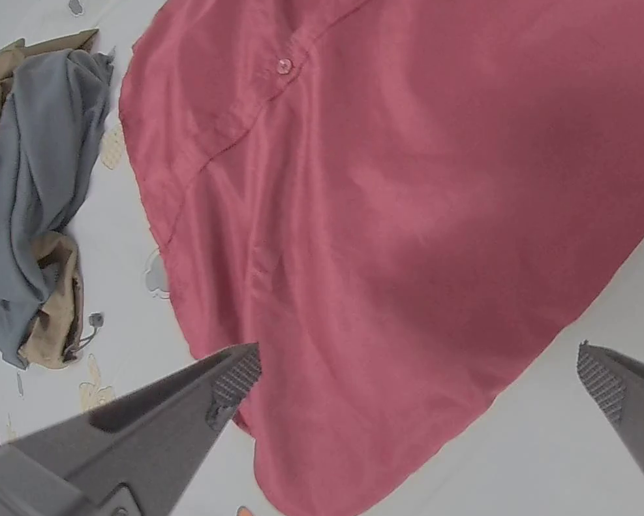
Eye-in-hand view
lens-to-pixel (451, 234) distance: 14 cm
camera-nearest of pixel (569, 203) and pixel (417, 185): pixel (569, 203)
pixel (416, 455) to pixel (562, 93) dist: 18 cm
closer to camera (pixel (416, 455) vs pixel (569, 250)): pixel (569, 250)
